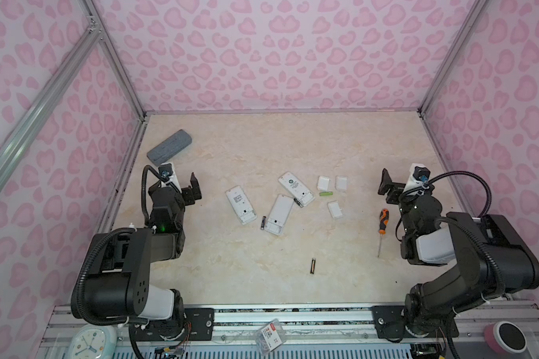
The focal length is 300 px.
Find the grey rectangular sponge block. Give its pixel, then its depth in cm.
(178, 142), 108.9 cm
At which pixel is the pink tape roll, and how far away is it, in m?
(505, 336), 0.688 m
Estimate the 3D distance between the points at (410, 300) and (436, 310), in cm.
6.7
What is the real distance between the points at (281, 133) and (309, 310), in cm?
60.7
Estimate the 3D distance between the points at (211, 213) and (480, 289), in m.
0.701
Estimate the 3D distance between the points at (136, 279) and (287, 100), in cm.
90.9
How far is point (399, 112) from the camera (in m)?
1.243
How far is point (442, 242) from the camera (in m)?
0.603
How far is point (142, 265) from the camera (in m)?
0.465
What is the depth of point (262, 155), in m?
1.097
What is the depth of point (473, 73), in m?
0.995
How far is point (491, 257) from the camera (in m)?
0.454
